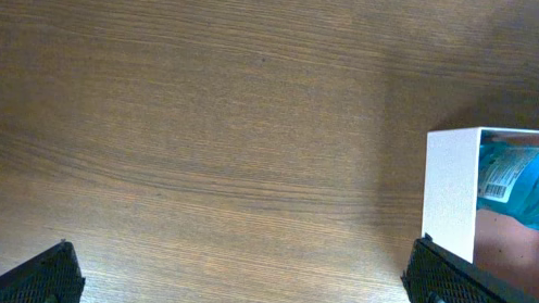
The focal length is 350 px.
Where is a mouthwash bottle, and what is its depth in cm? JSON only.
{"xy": [534, 178], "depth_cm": 27.3}
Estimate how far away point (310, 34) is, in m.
0.40
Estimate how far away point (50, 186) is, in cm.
40.7
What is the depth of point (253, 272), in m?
0.39
